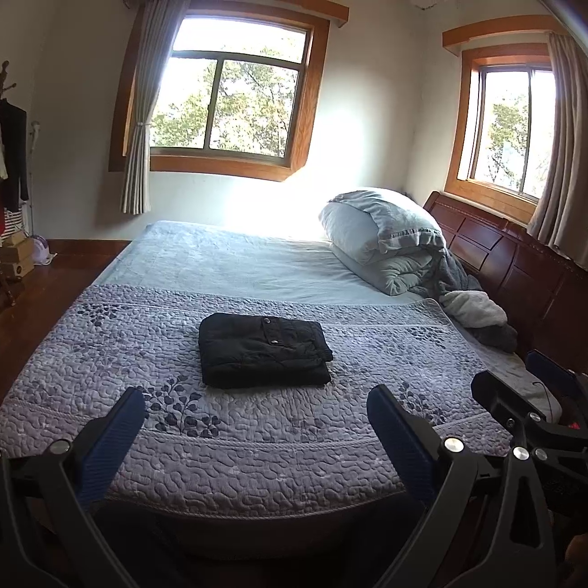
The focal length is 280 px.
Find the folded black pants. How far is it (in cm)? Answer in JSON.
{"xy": [263, 358], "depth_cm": 64.7}
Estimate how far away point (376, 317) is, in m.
1.039
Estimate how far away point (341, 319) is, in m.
1.007
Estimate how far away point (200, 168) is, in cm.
205.3
